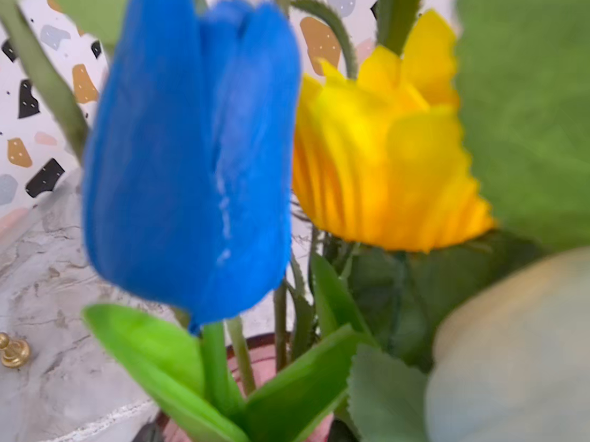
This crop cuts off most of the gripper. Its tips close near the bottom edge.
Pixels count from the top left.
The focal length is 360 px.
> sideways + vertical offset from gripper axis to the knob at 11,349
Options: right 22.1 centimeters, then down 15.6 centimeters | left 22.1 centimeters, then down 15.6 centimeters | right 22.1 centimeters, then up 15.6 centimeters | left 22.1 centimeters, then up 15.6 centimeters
left 22.1 centimeters, then down 15.6 centimeters
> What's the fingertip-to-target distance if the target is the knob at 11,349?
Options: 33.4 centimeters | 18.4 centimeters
33.4 centimeters
